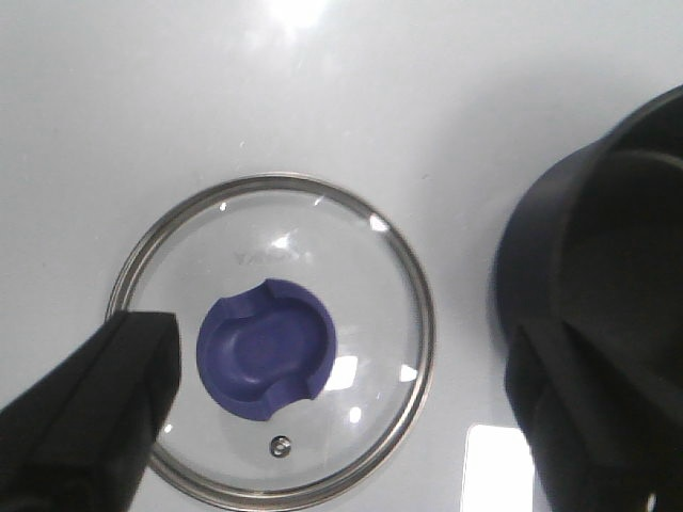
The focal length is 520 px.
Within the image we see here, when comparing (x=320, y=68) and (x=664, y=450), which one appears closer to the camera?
(x=664, y=450)

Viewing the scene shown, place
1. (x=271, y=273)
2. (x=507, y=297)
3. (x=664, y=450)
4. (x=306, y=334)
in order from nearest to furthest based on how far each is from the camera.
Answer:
(x=664, y=450)
(x=306, y=334)
(x=507, y=297)
(x=271, y=273)

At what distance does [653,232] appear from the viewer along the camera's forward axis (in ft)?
0.971

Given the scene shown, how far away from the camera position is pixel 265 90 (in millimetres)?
295

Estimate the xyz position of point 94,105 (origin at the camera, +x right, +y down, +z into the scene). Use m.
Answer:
(-0.136, -0.070, 0.289)

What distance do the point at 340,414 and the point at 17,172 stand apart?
0.713 ft

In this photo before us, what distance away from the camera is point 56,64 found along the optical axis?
0.949ft

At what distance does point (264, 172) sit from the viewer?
29.1 centimetres

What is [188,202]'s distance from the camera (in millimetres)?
285

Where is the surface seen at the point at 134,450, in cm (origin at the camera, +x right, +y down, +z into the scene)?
(-3.2, 3.4, 8.2)

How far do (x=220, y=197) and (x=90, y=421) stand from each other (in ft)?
0.721

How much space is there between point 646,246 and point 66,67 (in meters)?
0.336

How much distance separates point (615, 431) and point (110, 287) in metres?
0.262

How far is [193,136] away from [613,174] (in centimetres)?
23.4

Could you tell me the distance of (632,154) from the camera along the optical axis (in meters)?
0.293

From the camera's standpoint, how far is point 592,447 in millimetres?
74

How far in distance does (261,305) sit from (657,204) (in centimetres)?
22.7

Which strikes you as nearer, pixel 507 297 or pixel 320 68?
pixel 507 297

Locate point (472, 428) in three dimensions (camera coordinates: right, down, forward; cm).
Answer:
(7.0, 10.6, 28.5)

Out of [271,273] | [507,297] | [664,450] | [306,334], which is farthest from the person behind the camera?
[271,273]

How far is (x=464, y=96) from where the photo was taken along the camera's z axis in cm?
29.9

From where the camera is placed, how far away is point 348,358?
0.285 metres

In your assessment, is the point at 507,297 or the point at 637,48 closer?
the point at 507,297
